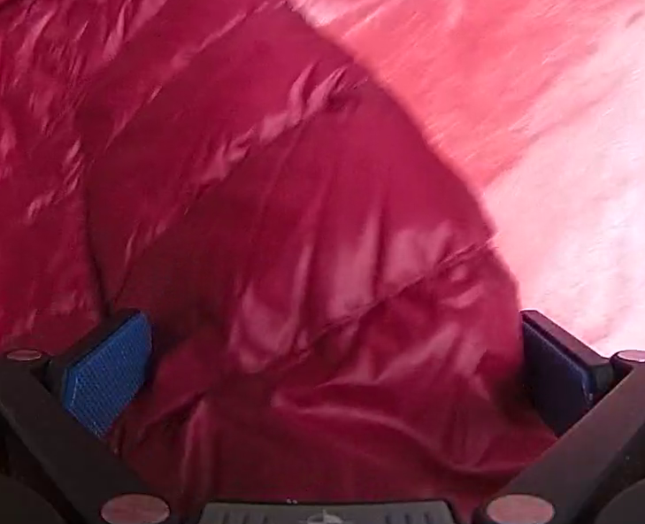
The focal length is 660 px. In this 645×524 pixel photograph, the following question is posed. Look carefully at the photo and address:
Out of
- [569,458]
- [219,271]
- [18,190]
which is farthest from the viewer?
[18,190]

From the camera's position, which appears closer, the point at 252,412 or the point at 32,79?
the point at 252,412

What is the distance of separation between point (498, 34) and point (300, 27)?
5.6cm

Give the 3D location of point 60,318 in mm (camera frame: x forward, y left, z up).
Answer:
(164, 69, -16)

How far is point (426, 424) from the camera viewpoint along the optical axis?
0.371ft

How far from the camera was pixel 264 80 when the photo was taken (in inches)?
6.40

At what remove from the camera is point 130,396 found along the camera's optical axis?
13.2 centimetres

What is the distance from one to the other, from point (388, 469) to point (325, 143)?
0.073m

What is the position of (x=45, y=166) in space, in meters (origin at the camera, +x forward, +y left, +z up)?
(0.205, 0.093, 0.030)

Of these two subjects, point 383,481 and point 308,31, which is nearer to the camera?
point 383,481

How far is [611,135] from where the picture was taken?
0.155 meters

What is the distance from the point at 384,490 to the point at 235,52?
120 millimetres

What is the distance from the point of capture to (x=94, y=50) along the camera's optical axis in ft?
0.718

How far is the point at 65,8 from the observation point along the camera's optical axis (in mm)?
257

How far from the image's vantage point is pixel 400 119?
14.9 centimetres

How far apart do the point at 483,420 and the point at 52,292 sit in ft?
0.389

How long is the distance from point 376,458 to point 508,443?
0.079ft

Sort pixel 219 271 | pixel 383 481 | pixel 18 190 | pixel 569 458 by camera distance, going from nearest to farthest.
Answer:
pixel 569 458 < pixel 383 481 < pixel 219 271 < pixel 18 190

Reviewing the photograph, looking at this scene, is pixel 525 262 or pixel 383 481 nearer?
pixel 383 481

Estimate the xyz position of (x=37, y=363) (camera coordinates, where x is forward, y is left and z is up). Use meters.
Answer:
(0.097, 0.045, -0.017)

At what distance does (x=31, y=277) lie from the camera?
177 millimetres

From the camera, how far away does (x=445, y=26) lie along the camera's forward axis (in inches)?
7.12

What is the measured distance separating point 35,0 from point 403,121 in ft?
0.721
